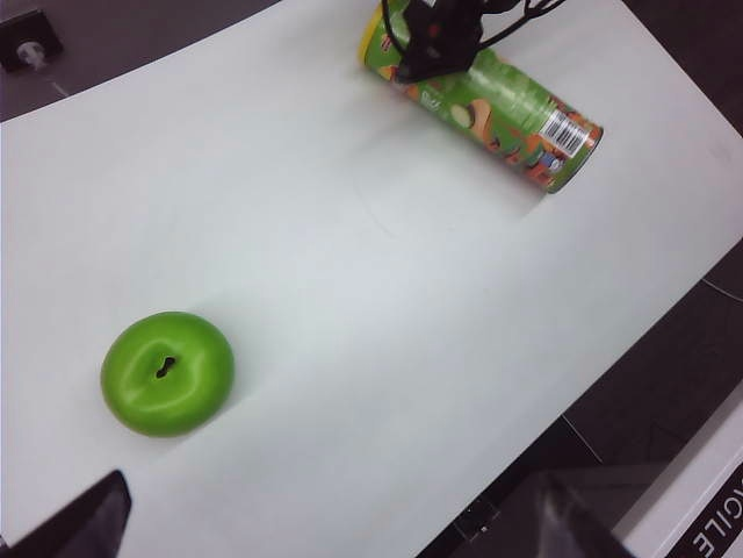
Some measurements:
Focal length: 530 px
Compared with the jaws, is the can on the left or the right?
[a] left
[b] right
b

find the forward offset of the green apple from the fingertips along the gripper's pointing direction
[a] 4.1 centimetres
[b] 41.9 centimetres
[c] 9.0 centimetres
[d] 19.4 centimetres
d

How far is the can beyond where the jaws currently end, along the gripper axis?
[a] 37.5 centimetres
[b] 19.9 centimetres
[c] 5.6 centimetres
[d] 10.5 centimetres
a

